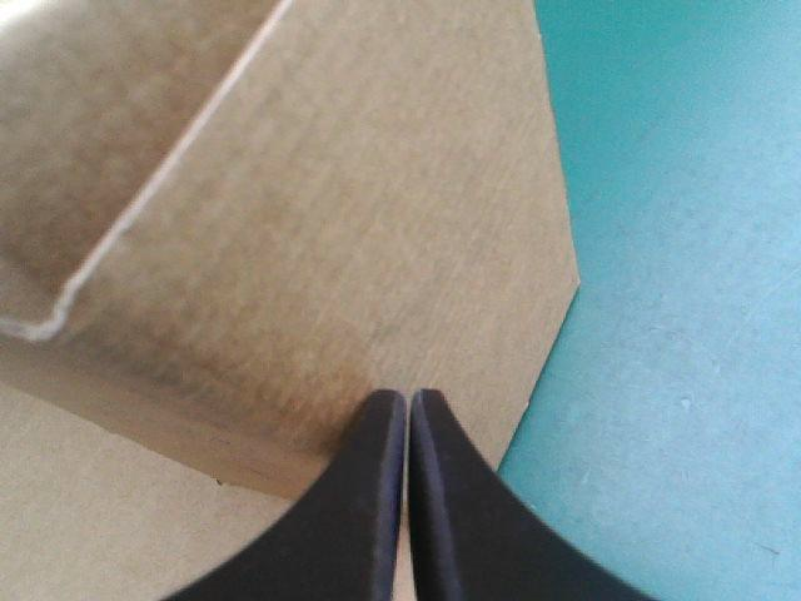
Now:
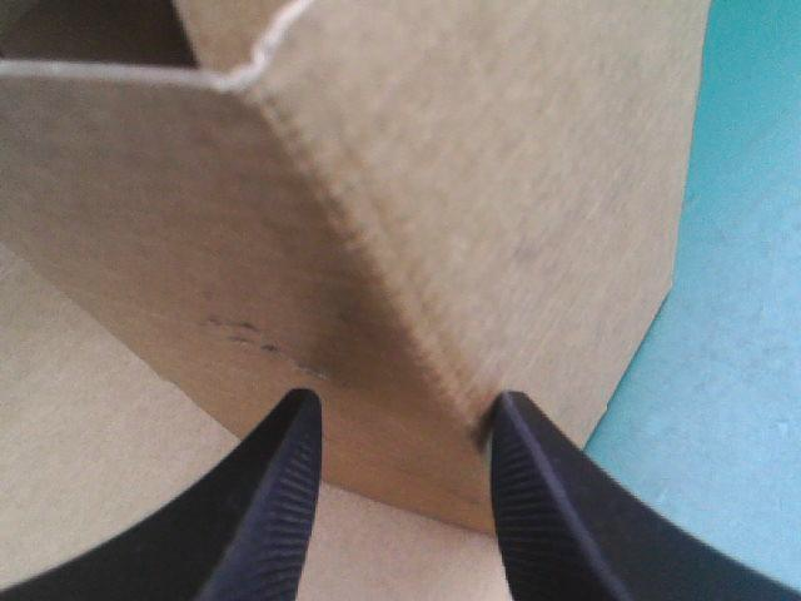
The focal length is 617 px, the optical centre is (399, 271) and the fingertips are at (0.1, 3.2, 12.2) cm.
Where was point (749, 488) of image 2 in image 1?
[658, 463]
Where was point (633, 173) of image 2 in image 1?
[497, 223]
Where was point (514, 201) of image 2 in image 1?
[358, 303]
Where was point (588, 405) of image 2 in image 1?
[503, 409]
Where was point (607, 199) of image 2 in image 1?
[473, 254]
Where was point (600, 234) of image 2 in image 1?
[472, 282]
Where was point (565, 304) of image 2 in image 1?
[448, 348]
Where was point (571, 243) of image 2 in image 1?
[439, 302]
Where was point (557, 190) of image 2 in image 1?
[406, 275]
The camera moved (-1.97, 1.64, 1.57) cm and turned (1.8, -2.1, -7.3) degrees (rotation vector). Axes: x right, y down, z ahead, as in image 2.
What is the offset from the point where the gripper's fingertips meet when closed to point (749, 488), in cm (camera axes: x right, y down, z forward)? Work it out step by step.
Match in image 1: (658, 463)
Lens distortion: small
Without the rotation = (658, 463) rotated by (-1.8, 2.1, 7.3) degrees = (659, 521)
Parallax in x = 659 - 749 = -90 px
Pixels from centre = 659 - 399 = 260 px
Depth = (focal length * move right - pixels from centre * move ahead) / parallax = (617 * (-1.97) - 260 * 1.57) / (-90) = (-1215.49 - 408.2) / (-90) = -1623.69 / (-90) = 18.0 cm
Right of the camera: about 10.0 cm
Down from the camera: about 6.3 cm
From the fingertips = (right, down, depth) - fingertips = (10.0, 6.3, 18.0) - (0.1, 3.2, 12.2) = (9.9, 3.1, 5.8) cm
Would the fingertips close on that exact spot? no
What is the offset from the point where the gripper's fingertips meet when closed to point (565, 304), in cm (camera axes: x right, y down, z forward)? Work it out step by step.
Match in image 1: (448, 348)
Lens distortion: small
Without the rotation = (448, 348) rotated by (-1.8, 2.1, 7.3) degrees = (460, 375)
Parallax in x = 460 - 565 = -105 px
Pixels from centre = 460 - 399 = 61 px
Depth = (focal length * move right - pixels from centre * move ahead) / parallax = (617 * (-1.97) - 61 * 1.57) / (-105) = (-1215.49 - 95.77) / (-105) = -1311.26 / (-105) = 12.5 cm
Right of the camera = (x - centre x) * depth / focal length = (565 - 399) * 12.5 / 617 = 3.4 cm
Down from the camera = (y - centre y) * depth / focal length = (304 - 271) * 12.5 / 617 = 0.7 cm
From the fingertips = (right, down, depth) - fingertips = (3.4, 0.7, 12.5) - (0.1, 3.2, 12.2) = (3.3, -2.5, 0.3) cm
Would the fingertips close on that exact spot? no
